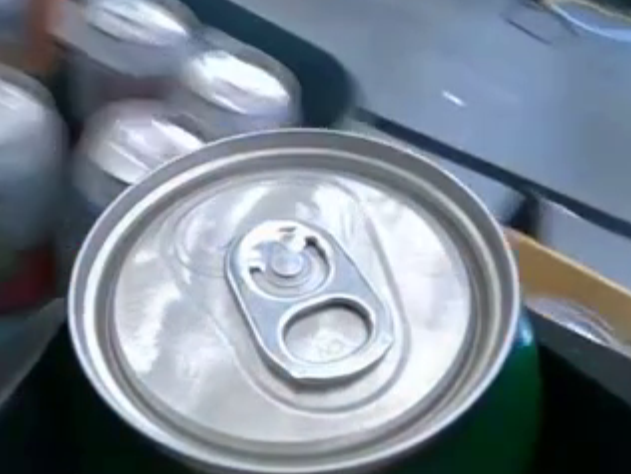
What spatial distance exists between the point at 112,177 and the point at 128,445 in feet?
0.695

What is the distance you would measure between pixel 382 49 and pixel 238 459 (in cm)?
224.9

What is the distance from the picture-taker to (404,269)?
8.5cm

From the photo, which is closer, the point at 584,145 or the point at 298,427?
the point at 298,427

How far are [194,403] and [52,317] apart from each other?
28 mm

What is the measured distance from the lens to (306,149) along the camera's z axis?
95mm

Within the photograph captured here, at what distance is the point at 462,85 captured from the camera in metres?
2.178

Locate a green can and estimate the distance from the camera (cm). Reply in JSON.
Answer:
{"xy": [296, 347], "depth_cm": 7.8}

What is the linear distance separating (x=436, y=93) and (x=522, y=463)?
2.113 metres

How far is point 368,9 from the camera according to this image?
2.357m

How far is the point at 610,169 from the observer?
2057mm

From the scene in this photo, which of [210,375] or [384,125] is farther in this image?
[384,125]

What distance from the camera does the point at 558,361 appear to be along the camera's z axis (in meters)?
0.088

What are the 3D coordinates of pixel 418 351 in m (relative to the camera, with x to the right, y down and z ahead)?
(0.012, 0.013, 0.078)

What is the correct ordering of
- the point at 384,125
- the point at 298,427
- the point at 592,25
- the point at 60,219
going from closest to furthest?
the point at 298,427
the point at 60,219
the point at 384,125
the point at 592,25

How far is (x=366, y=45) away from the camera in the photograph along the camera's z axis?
220.5cm

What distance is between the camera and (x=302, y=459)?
6.9cm

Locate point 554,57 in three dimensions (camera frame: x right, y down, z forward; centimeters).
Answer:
(85.0, -64.8, 242.9)
